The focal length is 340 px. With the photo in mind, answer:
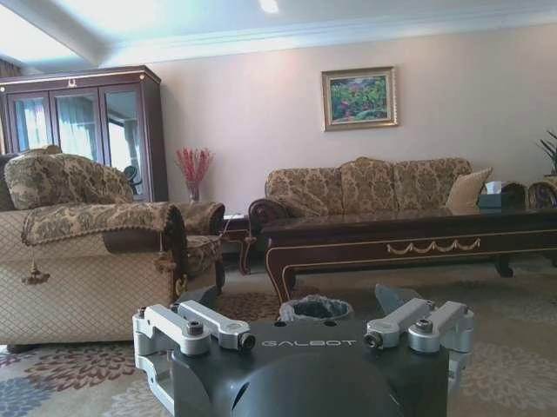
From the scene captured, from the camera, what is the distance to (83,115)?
11.024 feet

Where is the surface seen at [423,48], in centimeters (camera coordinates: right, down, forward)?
(149.9, -172.9, 354.0)

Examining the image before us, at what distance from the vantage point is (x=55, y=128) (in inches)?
131.77

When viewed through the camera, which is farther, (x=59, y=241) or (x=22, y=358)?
(x=22, y=358)

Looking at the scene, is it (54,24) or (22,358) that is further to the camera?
(54,24)

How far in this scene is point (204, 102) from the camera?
367.2 cm

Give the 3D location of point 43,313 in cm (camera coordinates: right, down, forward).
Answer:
(-105.2, 44.4, 151.2)

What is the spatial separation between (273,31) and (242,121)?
99.1cm

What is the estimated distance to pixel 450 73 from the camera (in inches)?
139.26

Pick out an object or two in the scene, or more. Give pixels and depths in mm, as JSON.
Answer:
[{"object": "table", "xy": [409, 240], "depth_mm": 1644}, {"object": "bin", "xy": [314, 307], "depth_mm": 1250}]

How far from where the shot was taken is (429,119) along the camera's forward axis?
3.568m

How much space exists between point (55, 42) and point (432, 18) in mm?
3684

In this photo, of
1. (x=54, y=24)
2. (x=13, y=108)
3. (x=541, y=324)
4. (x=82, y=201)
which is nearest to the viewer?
(x=541, y=324)

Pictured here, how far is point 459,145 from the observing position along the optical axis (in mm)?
3562

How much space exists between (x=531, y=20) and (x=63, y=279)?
462.9cm

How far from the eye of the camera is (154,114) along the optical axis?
3492 mm

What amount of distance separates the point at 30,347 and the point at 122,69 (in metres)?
2.605

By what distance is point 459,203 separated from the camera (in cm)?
298.3
